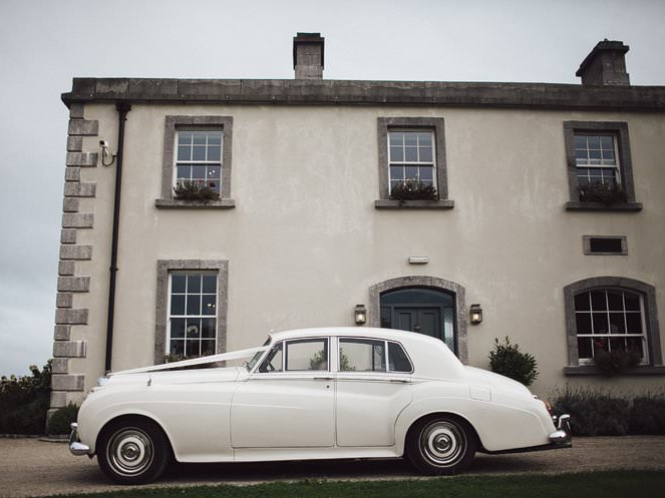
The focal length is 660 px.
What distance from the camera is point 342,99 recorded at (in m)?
12.9

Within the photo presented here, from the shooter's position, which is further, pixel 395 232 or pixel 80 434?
pixel 395 232

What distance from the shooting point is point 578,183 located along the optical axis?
13.1m

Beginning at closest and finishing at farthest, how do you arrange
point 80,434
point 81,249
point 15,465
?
1. point 80,434
2. point 15,465
3. point 81,249

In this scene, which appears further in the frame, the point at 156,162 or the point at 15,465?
the point at 156,162

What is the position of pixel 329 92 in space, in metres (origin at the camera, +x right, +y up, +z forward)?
(-0.06, 3.06, 12.93)

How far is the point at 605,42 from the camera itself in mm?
14256

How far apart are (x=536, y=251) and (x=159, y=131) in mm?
7581

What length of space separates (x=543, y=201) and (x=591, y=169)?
136 centimetres

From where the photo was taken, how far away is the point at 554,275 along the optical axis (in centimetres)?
1259

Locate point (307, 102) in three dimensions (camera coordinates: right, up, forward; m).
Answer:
(-0.49, 2.87, 12.96)

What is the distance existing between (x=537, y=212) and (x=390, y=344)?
6509mm

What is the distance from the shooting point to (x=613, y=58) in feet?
46.6

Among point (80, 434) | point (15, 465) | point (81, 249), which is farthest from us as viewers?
point (81, 249)

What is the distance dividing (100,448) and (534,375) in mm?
7797

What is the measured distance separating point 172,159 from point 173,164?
0.32 feet

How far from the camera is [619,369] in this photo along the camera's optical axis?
12.1 m

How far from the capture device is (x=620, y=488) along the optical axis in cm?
617

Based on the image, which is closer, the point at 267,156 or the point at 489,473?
the point at 489,473

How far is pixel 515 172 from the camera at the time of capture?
42.5ft

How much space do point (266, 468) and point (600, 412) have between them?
608cm

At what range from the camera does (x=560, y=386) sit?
12.1 metres

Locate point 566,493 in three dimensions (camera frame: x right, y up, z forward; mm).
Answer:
(2091, -2190, 5942)
